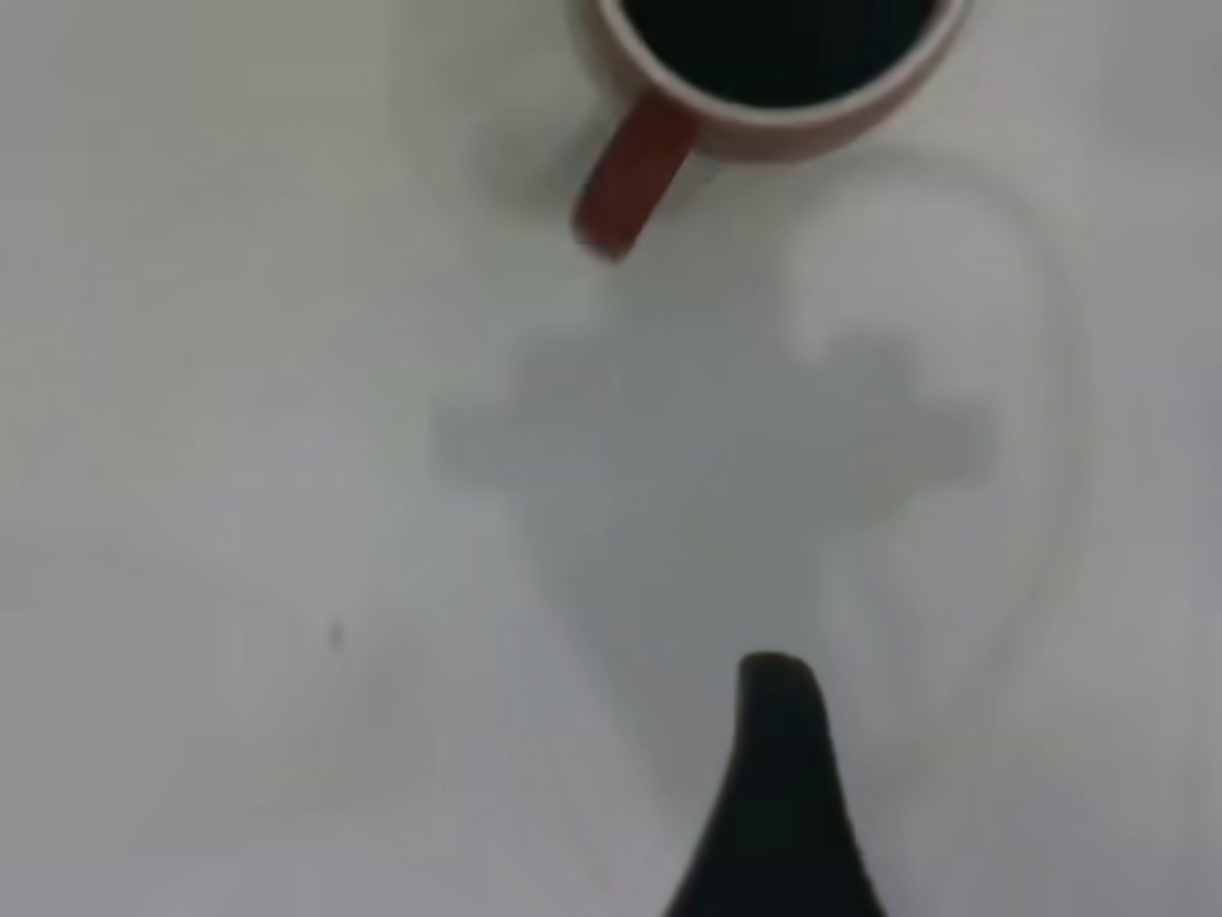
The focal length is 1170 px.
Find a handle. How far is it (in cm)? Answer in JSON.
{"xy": [634, 172], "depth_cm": 26.2}
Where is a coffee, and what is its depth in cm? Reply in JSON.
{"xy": [753, 52], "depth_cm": 31.6}
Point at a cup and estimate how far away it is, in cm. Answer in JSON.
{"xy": [676, 119], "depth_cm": 25.5}
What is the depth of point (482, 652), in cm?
37.6
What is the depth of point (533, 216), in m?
0.347
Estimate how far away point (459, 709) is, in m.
0.380
